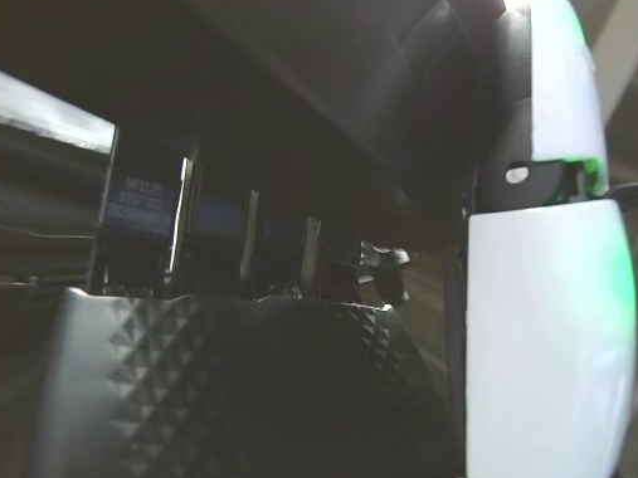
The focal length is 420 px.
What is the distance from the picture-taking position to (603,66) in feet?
5.668

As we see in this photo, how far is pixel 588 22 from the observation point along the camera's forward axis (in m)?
1.873

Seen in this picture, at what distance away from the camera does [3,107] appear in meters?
0.349

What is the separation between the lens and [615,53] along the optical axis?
1722mm

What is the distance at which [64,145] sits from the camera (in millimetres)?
402

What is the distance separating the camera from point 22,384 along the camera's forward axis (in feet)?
1.503

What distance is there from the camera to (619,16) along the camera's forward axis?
174.9 cm

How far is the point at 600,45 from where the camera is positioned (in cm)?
174.9

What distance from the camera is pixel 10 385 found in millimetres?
449
